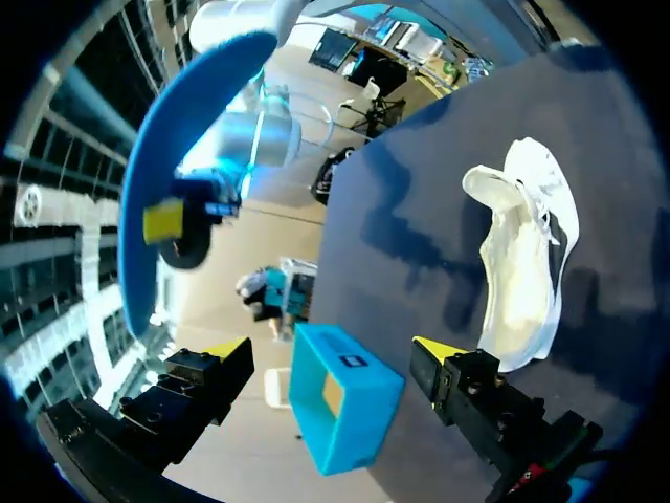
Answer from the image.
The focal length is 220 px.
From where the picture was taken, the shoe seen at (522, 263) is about 0.192 metres away.
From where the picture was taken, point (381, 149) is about 0.623 metres away.
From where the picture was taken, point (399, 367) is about 0.415 metres away.
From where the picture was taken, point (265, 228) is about 2.224 metres away.
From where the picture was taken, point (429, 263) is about 0.398 metres away.
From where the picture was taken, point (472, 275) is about 0.301 metres away.
